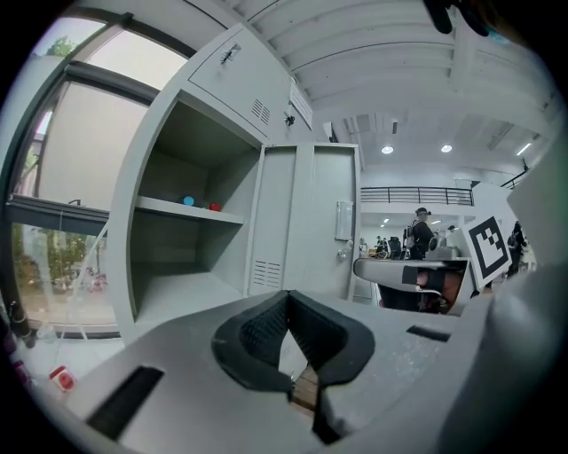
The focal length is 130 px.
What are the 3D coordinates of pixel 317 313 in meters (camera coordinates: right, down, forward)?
(0.020, 0.054, 0.072)

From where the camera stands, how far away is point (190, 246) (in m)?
0.539

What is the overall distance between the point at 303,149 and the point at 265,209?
185 mm

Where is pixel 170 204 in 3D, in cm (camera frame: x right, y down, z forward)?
(-22.0, -4.1, 21.0)

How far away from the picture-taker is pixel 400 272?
0.114 m

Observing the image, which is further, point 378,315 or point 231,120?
point 231,120

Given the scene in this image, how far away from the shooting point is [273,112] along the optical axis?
0.363m

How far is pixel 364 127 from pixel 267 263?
566.1 centimetres

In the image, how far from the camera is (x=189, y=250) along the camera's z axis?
0.536 m

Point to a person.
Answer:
(419, 231)

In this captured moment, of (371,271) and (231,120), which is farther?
(231,120)

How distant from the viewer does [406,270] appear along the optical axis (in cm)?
11.0

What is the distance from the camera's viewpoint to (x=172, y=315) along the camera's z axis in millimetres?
172

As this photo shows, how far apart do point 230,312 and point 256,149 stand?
433mm

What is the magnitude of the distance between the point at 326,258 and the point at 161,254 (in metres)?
0.623

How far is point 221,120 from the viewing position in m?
0.242

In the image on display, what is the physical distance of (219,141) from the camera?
1.122 feet

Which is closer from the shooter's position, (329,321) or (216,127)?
(329,321)
